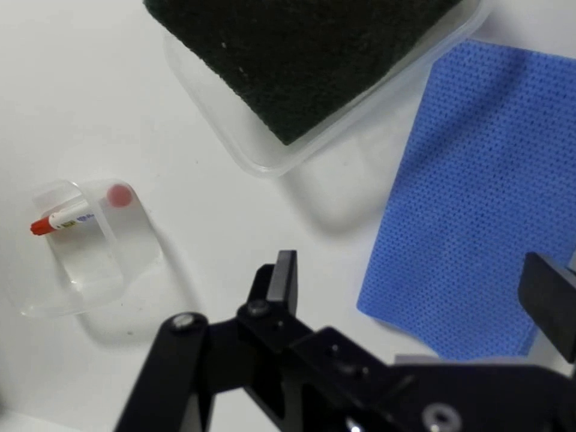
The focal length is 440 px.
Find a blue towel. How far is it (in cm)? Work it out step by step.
Position in the image: (488, 191)
Endpoints: (417, 338), (555, 56)
Span in the image = √((555 − 417)² + (338 − 56)²) = 314 px
Physical span ≈ 20.7 cm
Distance = focal length × physical span / span in the image = 440 × 20.7 / 314 = 29.0 cm
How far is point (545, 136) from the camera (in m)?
0.246
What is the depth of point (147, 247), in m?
0.401
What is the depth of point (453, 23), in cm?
25.9
